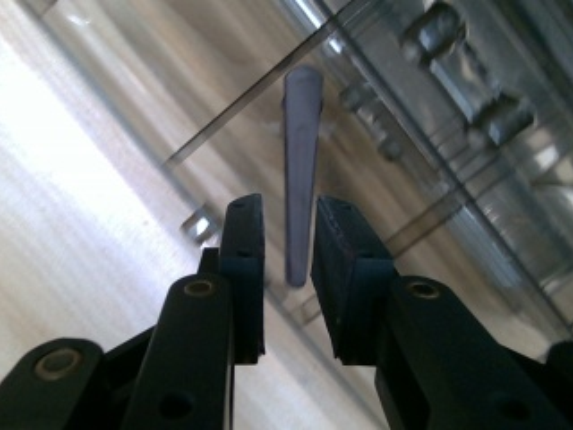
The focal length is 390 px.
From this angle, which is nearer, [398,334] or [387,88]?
[398,334]

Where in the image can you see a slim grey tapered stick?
[299,162]

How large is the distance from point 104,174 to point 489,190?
0.176 meters

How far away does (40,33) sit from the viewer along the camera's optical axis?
0.534ft

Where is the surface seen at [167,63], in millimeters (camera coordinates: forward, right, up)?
(168, -53, 67)

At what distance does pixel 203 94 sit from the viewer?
0.560 feet

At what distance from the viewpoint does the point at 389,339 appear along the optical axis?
0.241 ft

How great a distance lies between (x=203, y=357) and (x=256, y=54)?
14.8cm

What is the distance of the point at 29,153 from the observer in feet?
0.551

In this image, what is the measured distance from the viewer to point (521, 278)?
191 mm

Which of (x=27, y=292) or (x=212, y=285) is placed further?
(x=27, y=292)

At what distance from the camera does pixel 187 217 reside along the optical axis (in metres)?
0.176

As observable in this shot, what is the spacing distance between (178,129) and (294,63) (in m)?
0.059

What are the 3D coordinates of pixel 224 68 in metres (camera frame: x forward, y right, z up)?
(0.170, -0.028, 0.065)

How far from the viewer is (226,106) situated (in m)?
0.172

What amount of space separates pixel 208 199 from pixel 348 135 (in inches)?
2.73

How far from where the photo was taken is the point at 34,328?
0.177 m

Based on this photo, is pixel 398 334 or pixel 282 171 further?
pixel 282 171
